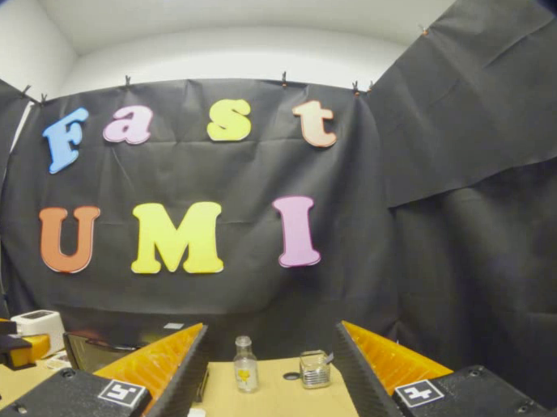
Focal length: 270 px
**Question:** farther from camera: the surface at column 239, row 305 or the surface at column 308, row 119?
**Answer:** surface at column 308, row 119

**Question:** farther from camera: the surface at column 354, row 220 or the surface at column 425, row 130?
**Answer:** surface at column 354, row 220

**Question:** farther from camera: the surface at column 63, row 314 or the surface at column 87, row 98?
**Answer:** surface at column 87, row 98

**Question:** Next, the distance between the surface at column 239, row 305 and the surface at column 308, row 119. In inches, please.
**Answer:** 37

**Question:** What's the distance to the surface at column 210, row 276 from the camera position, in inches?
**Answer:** 34

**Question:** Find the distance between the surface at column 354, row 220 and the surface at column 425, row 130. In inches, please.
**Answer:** 20

